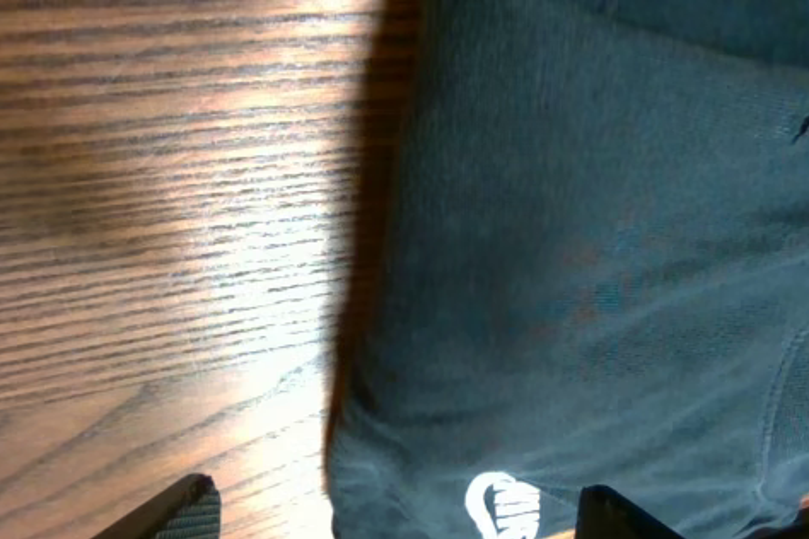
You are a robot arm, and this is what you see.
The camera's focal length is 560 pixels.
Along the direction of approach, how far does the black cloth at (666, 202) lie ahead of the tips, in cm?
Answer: Approx. 4.7 centimetres.
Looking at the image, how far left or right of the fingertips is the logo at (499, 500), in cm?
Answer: 3.1 centimetres to the right.
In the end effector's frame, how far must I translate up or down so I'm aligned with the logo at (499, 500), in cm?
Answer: 5.8 centimetres down.
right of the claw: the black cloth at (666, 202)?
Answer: Yes.
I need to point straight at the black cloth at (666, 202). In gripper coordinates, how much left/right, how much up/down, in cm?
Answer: 5.8 centimetres to the right, then 4.0 centimetres up.
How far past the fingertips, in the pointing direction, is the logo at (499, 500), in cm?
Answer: Approx. 5.8 centimetres.
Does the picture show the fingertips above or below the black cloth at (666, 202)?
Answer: Below.
